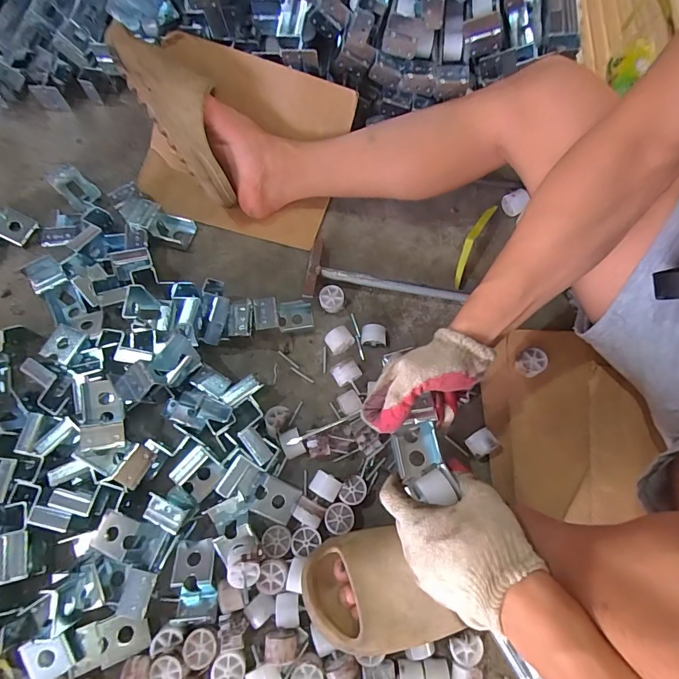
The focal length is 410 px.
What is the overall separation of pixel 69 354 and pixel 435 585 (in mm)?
518

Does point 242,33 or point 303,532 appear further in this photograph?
point 242,33

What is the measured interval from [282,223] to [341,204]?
9.7 cm

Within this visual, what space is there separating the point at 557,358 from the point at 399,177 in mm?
325

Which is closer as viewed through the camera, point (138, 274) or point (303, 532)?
point (303, 532)

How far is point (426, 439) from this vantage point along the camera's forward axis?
17.02 inches

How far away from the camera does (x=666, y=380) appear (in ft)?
1.36

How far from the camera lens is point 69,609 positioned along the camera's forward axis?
1.436ft

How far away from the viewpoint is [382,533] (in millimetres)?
449

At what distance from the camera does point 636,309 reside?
0.45 metres

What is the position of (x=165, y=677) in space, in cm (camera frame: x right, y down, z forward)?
(-18.2, 35.5, 43.3)

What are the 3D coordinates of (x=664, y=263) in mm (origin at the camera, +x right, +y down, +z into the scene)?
(340, -80, 431)

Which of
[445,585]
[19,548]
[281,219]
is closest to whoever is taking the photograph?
[445,585]

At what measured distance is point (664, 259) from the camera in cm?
43.3

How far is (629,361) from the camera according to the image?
0.46 m

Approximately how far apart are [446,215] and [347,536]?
1.600ft

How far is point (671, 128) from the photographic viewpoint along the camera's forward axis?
0.31 metres

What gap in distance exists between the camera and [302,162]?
23.54 inches

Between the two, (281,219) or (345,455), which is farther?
(281,219)

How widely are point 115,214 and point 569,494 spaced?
73.9cm

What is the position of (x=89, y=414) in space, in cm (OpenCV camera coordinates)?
(-30.1, 9.0, 49.7)

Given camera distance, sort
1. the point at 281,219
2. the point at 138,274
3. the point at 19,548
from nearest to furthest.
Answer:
the point at 19,548, the point at 138,274, the point at 281,219

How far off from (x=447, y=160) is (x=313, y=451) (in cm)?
41.5
